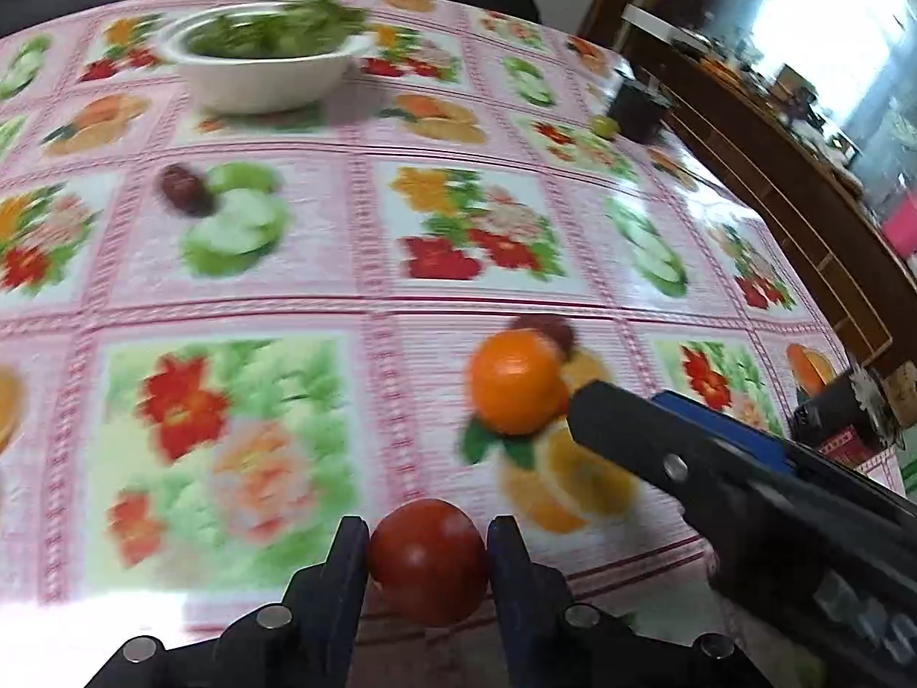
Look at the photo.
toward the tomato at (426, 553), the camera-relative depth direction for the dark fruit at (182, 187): closer
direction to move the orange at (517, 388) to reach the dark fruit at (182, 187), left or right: left
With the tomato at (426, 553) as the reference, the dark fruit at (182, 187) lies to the left in the picture.
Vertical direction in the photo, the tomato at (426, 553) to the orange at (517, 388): up.
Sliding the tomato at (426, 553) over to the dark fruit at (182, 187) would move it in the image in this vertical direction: up.
